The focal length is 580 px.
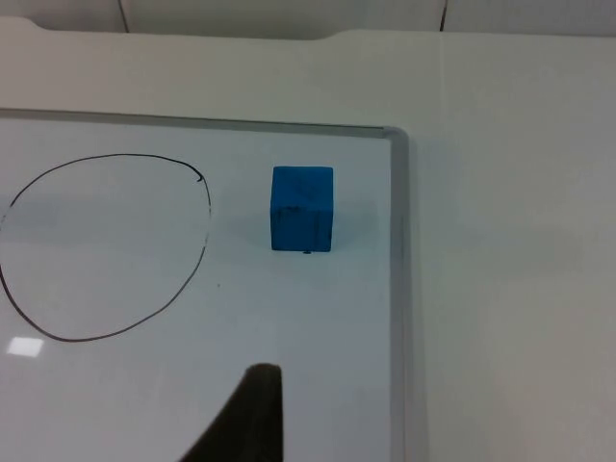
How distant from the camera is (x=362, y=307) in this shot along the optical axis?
1.464ft

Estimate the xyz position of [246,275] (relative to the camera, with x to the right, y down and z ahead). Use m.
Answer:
(-0.048, 0.023, 0.468)

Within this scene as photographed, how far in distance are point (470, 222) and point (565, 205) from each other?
88mm

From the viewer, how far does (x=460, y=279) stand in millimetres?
467

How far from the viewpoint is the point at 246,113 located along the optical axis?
2.015ft

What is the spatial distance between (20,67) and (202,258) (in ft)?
1.23

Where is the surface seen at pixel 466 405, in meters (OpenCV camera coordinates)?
(0.107, 0.106, 0.396)

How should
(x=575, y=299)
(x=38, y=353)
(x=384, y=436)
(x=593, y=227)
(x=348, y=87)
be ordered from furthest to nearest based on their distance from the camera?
(x=348, y=87), (x=593, y=227), (x=575, y=299), (x=38, y=353), (x=384, y=436)

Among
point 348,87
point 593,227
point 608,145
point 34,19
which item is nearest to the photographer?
point 593,227

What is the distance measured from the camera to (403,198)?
0.52 m

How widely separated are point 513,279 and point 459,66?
301mm

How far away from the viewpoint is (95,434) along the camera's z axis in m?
0.39

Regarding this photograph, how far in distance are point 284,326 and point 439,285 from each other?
12.8 cm

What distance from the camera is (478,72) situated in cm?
65.4

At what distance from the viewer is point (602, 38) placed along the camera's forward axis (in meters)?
0.70

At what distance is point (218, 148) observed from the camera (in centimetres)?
57.2

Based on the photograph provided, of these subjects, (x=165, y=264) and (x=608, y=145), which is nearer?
(x=165, y=264)

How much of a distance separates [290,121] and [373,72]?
12.6 centimetres

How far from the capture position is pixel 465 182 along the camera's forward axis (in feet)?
1.77

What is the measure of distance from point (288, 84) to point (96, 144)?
213mm

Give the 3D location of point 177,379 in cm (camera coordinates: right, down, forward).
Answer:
(-9.0, 9.2, 40.9)

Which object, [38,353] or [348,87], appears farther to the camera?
[348,87]

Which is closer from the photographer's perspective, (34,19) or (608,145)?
(608,145)
